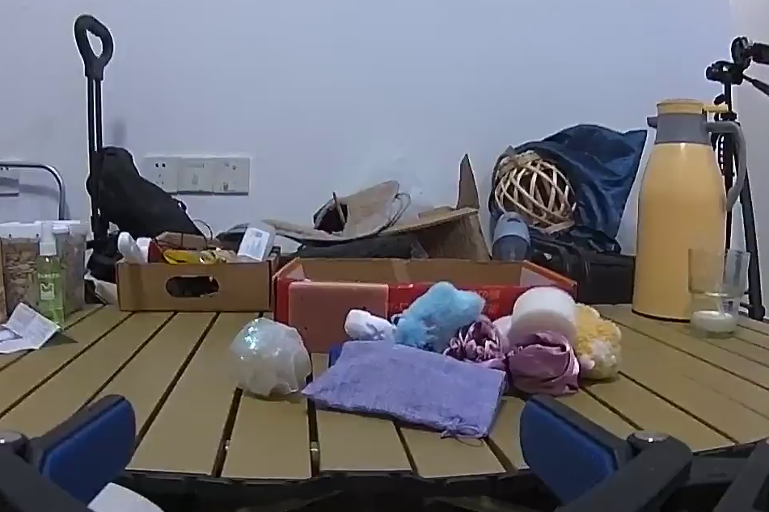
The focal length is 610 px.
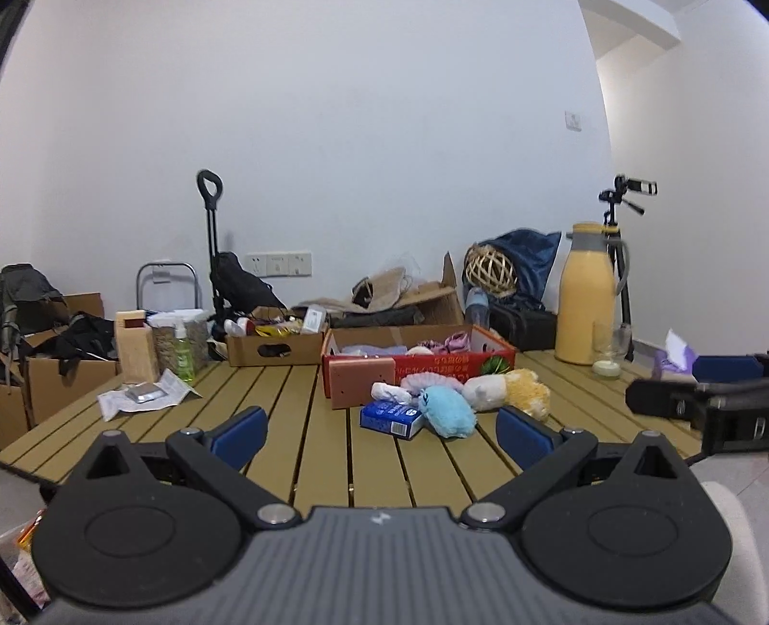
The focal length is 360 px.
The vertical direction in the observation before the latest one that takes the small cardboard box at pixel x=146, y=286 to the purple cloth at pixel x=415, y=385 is down.
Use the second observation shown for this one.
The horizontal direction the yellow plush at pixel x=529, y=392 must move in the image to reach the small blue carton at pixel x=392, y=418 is left.
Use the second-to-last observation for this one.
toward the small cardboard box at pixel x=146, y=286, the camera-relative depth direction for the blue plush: farther
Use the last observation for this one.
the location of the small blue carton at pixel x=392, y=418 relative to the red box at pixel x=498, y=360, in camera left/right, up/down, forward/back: 180mm to the left, 56mm down and 138mm back
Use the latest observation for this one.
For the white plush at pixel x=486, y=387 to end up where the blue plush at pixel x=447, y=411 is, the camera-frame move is 66mm to the left, 18mm down and 58mm back.
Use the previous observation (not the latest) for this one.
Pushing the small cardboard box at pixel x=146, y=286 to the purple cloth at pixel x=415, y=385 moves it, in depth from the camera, closer
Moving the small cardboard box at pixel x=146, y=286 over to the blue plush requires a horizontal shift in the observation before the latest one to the right.
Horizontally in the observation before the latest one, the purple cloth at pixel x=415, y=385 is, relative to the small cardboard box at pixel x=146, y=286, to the right.
